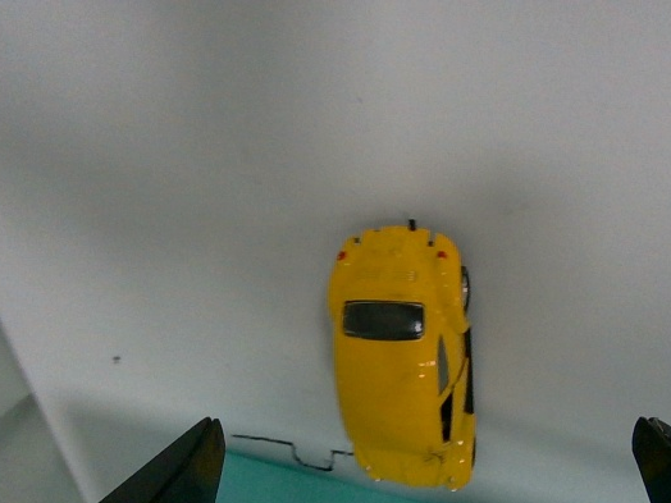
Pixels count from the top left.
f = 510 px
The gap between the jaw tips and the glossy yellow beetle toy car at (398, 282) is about 0.061m.
